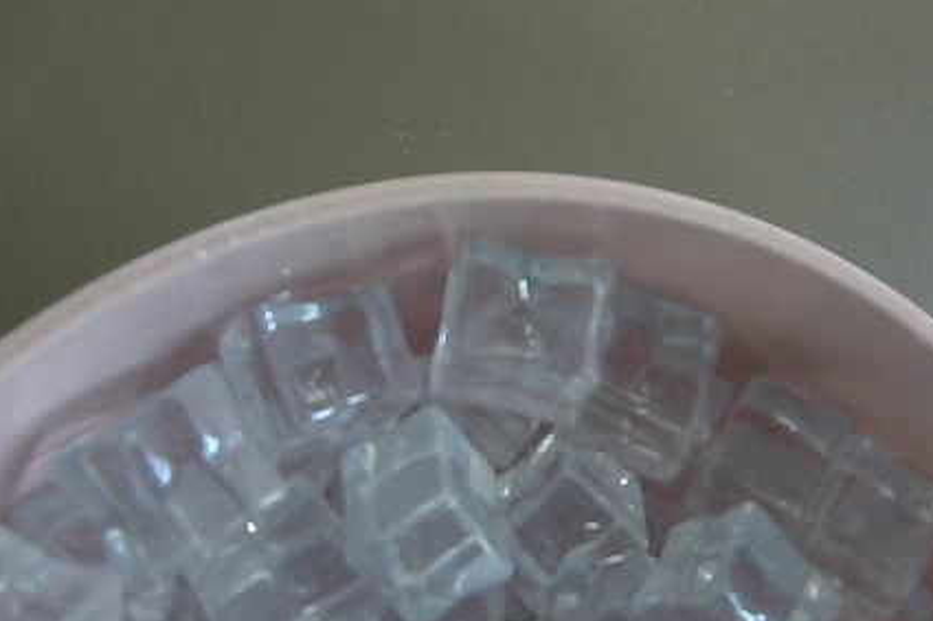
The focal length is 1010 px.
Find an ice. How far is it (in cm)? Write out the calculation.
Pixel: (521, 339)
Edge pixels: (441, 318), (601, 345)
Span in pixels = √((601 − 441)² + (345 − 318)²) = 162 px
Real span ≈ 2.6 cm
Distance from the camera = focal length × real span / span in pixels = 1010 × 2.6 / 162 = 16.2 cm
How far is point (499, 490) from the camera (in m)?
0.17
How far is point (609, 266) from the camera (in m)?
0.16
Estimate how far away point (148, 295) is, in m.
0.12
